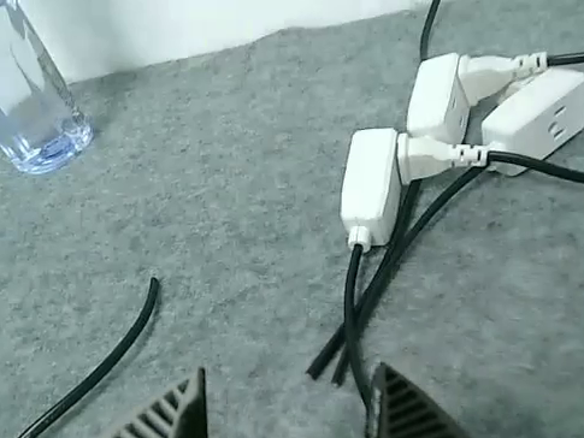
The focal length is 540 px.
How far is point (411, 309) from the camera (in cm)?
22.8
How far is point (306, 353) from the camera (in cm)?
22.8
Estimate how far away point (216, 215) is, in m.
0.300
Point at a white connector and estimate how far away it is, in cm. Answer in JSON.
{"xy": [544, 113], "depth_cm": 24.4}
